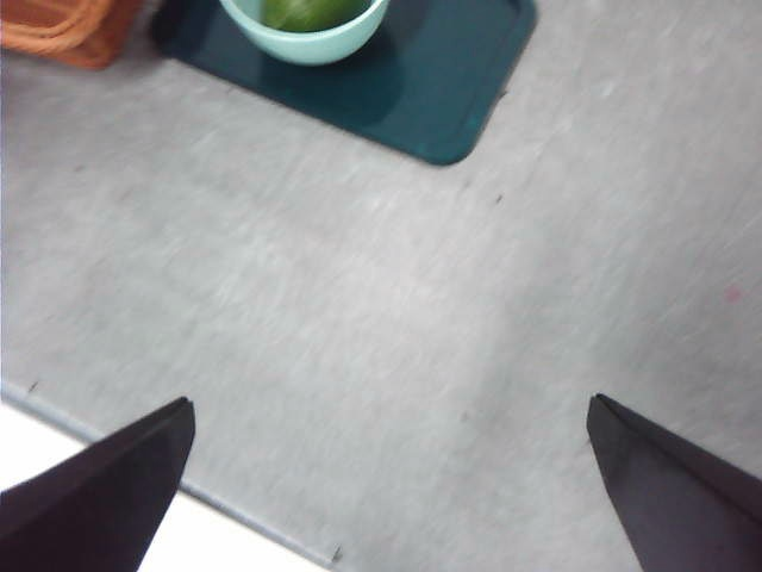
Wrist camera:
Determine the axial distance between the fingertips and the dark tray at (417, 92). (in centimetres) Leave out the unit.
31.5
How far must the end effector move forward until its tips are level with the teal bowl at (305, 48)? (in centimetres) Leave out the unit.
27.8
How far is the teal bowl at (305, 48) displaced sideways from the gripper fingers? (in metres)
left: 0.056
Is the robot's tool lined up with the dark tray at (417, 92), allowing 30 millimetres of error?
nope
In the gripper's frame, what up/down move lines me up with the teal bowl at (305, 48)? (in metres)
up: 0.088
